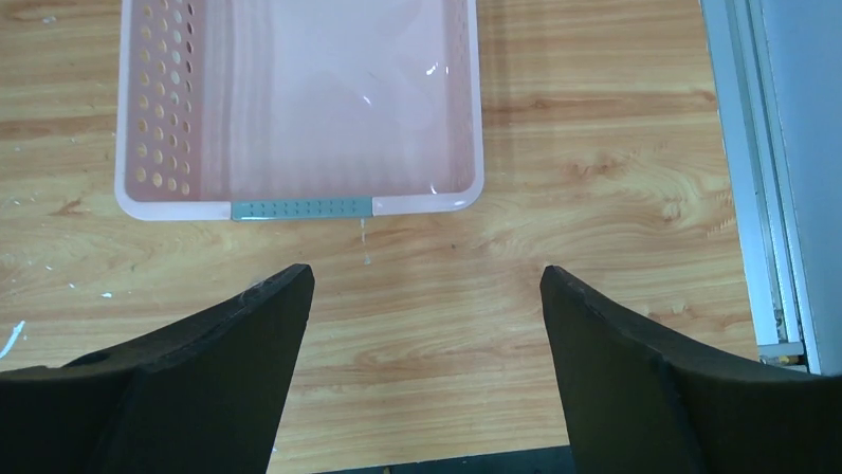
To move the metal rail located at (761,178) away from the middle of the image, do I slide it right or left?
right
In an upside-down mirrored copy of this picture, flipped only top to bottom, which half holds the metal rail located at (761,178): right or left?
right
